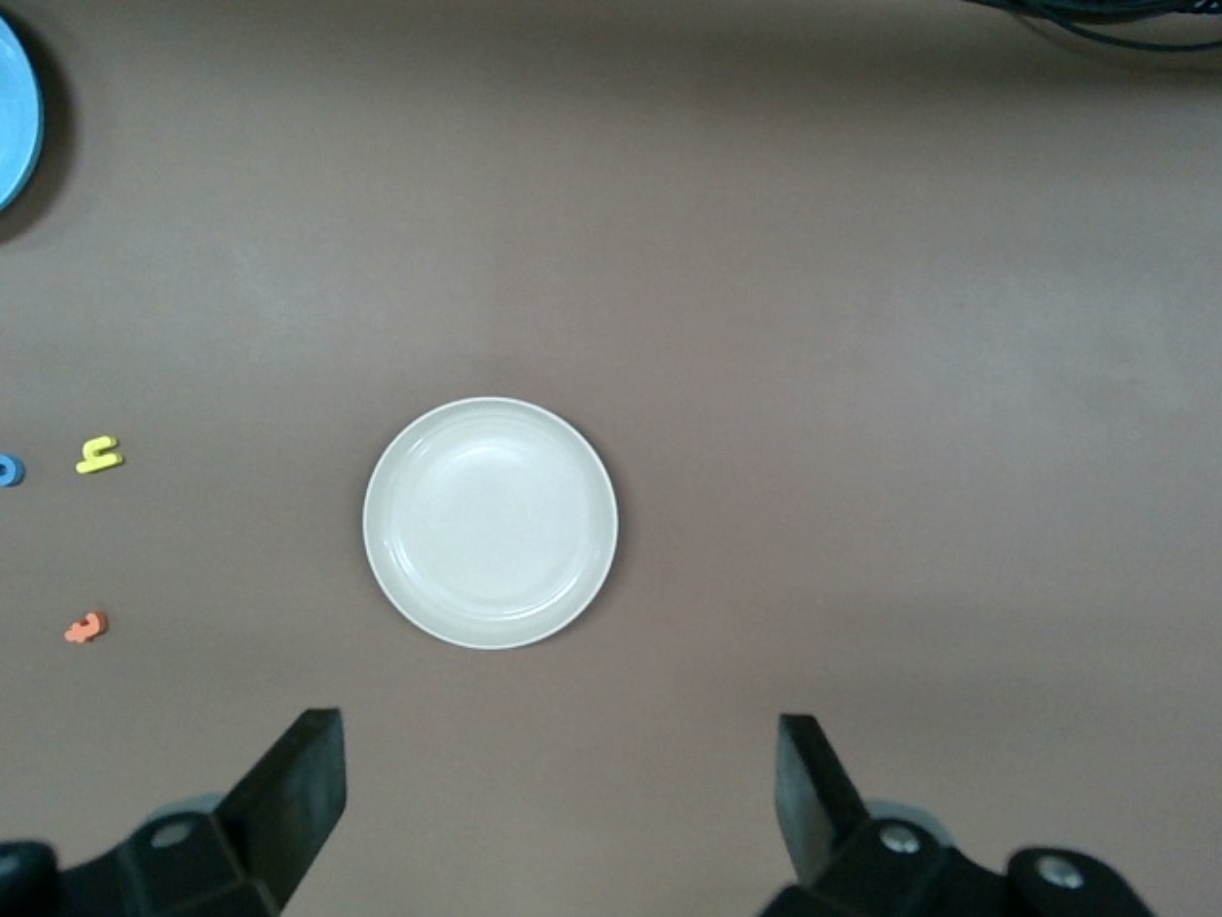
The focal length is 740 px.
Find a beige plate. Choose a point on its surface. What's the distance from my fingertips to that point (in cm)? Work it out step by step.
Where the fingertips would meet: at (567, 730), depth ~ 16.4 cm
Beige plate: at (493, 524), depth ~ 60.0 cm
Ahead = object depth - fingertip depth = 60.0 - 16.4 = 43.6 cm
Right of the fingertips ~ -8.8 cm
Down from the fingertips ~ -0.9 cm
Straight-line distance = sqrt(ahead**2 + right**2 + down**2) = sqrt(43.6**2 + (-8.8)**2 + (-0.9)**2) = 44.5 cm
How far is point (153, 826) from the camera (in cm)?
10.7
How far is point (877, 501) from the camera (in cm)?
60.4
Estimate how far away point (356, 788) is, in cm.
61.6
